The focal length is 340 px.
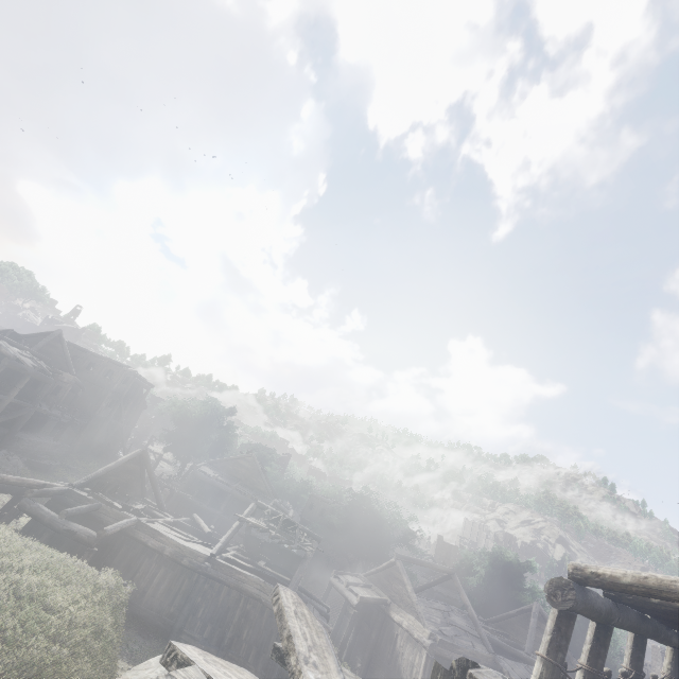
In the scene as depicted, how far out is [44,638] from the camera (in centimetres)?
777

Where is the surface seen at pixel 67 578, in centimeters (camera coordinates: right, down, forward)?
(-790, 695, 986)

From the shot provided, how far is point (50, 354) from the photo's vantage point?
32.9m

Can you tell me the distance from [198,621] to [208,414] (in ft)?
114

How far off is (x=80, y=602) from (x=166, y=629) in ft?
31.3

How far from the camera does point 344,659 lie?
23422mm

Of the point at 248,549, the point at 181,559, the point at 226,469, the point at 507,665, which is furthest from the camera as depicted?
the point at 226,469

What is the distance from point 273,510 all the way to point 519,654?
61.9 feet

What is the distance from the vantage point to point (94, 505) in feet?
59.9

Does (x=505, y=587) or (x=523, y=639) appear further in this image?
(x=505, y=587)

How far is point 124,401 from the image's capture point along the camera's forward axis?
141ft

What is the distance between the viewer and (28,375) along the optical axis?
25.3m

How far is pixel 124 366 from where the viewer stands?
1486 inches

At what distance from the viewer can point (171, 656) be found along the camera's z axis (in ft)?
8.31

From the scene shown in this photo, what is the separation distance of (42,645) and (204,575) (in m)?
11.0

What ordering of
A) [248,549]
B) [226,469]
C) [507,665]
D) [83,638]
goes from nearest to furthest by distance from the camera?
[83,638] < [507,665] < [248,549] < [226,469]

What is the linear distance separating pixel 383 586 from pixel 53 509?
21591mm

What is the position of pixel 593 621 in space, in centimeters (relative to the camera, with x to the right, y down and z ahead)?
(591, 655, 790)

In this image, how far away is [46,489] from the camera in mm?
17594

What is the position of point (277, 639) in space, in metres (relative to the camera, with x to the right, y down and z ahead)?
(-2.95, 14.24, 16.12)

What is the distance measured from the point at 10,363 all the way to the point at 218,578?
2076cm

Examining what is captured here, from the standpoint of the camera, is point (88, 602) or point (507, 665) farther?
point (507, 665)

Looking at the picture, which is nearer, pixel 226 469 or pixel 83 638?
pixel 83 638
